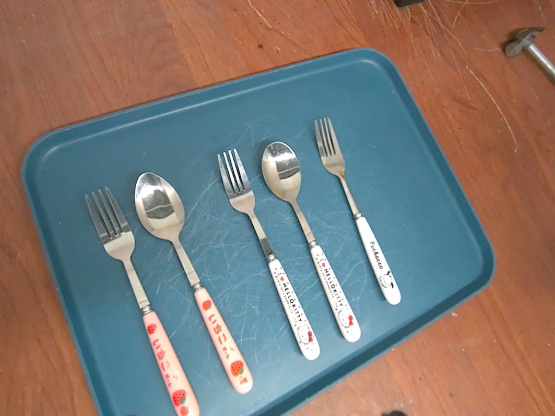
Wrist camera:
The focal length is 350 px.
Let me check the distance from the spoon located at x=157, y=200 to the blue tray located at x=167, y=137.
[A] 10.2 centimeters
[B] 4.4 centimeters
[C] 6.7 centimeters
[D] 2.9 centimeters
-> C
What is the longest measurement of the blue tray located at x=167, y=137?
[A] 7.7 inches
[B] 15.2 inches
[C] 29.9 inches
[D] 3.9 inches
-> B
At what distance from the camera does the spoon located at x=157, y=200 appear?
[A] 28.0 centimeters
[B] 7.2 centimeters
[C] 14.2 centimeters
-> A
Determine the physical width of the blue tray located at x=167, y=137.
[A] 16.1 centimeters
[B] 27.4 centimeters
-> B
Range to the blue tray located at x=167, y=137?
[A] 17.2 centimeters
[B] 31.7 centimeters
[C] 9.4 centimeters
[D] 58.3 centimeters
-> B
